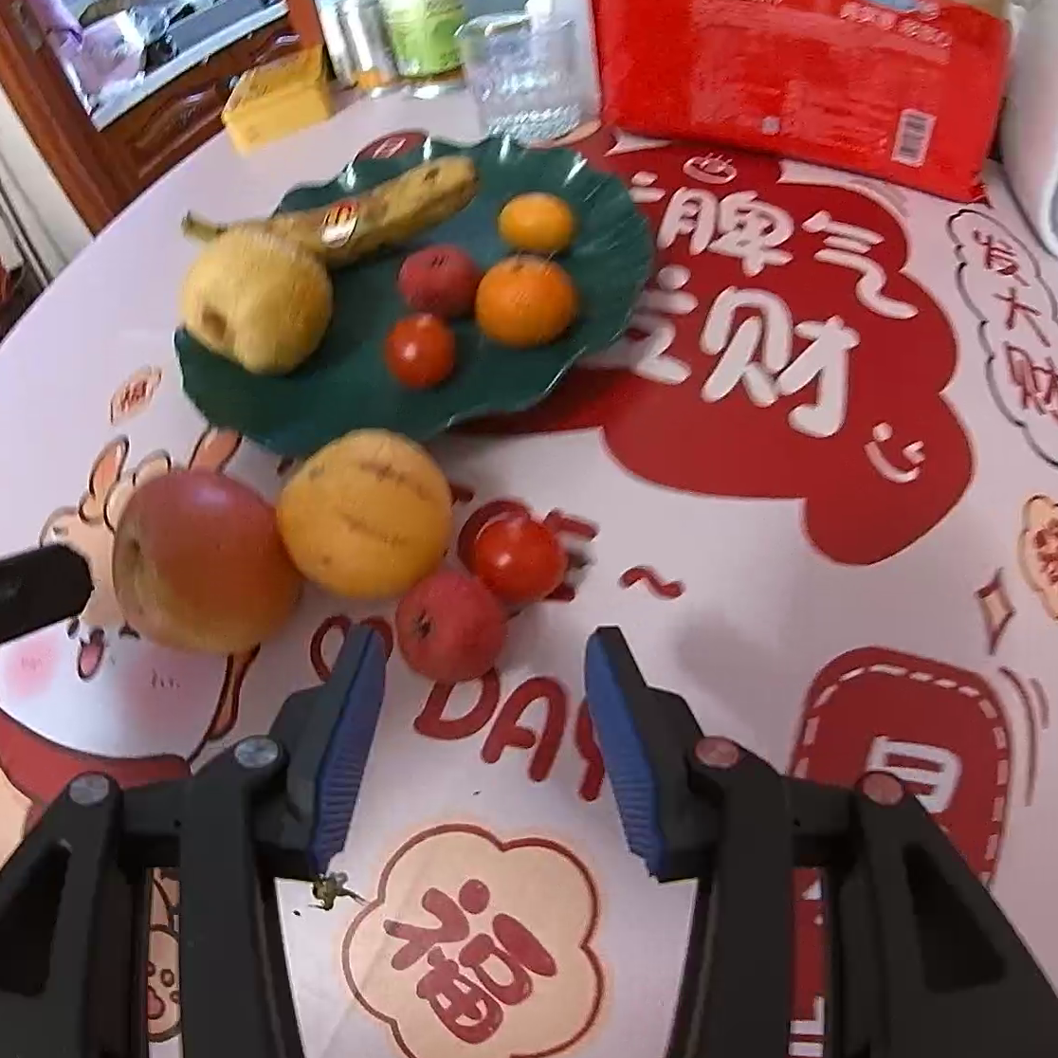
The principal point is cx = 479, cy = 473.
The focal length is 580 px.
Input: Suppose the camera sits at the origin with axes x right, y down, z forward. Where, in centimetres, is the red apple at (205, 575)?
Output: [-8.3, 2.6, 15.7]
